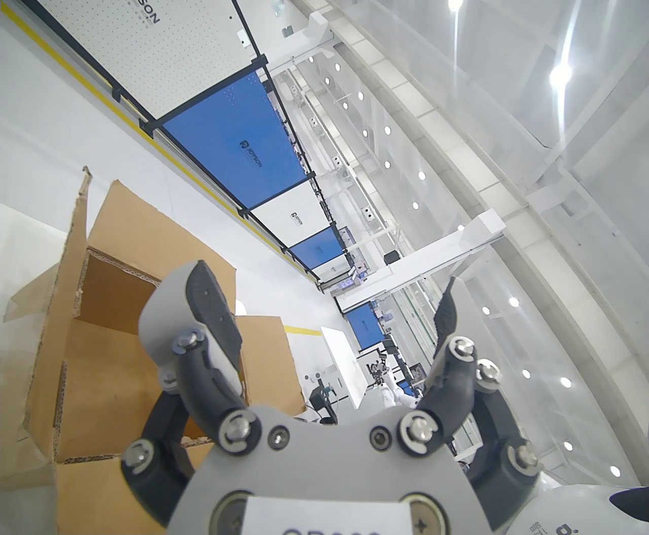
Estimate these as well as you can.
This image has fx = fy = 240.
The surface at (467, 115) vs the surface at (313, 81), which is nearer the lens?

the surface at (467, 115)

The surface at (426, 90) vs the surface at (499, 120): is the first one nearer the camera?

no

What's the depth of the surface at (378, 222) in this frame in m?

7.87 metres

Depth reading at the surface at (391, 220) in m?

7.91 metres

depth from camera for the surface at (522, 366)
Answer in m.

6.02 metres

